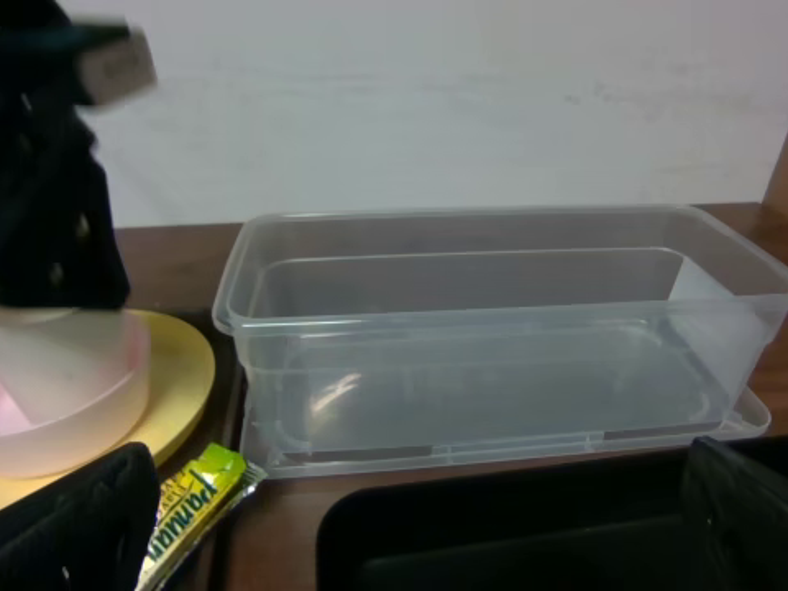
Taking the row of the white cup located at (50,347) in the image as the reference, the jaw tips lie below it.
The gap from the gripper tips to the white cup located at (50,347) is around 26.4 cm.
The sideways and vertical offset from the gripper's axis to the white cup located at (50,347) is 19.0 cm left and 7.1 cm down.
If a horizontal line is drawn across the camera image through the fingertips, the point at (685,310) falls above it.
